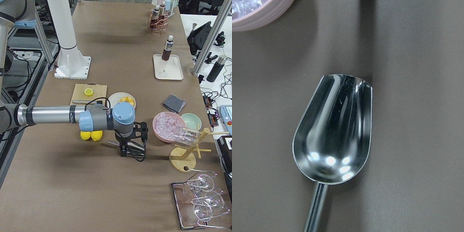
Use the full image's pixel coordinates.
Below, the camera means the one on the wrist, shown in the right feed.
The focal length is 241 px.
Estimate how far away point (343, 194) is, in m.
0.34
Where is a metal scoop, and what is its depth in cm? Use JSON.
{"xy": [335, 138], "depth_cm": 30.5}
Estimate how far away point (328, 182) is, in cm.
28.9
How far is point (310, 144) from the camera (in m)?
0.30
